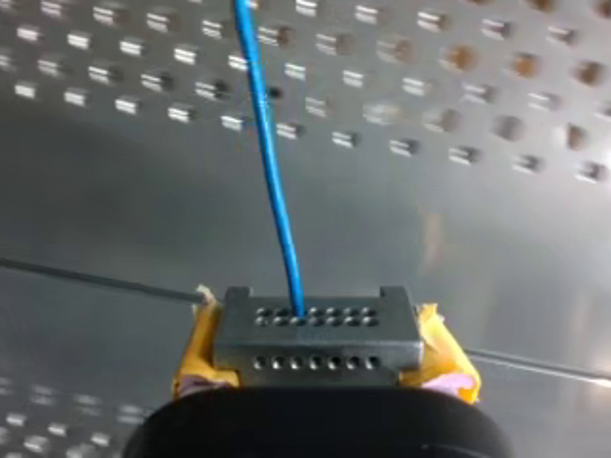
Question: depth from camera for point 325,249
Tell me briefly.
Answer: 208mm or so.

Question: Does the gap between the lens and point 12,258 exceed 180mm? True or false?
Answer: True

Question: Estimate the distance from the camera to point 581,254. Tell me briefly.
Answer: Around 193mm.

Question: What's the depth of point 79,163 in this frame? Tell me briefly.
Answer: Roughly 217mm.

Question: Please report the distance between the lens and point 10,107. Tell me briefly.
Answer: Roughly 217mm from the viewpoint.

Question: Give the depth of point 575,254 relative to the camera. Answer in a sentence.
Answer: Its depth is about 193mm.

